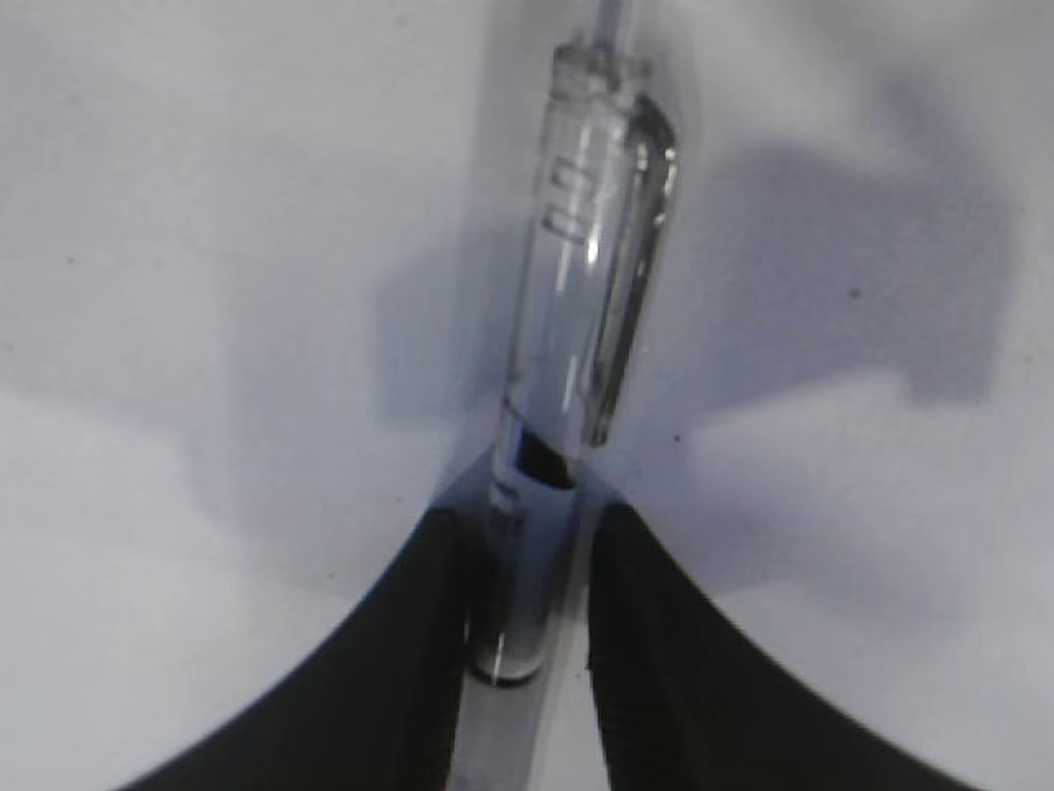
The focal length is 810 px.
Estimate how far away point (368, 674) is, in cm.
7.7
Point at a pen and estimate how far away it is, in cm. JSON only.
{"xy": [610, 147], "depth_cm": 9.0}
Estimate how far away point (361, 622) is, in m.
0.087
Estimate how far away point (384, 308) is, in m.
0.103
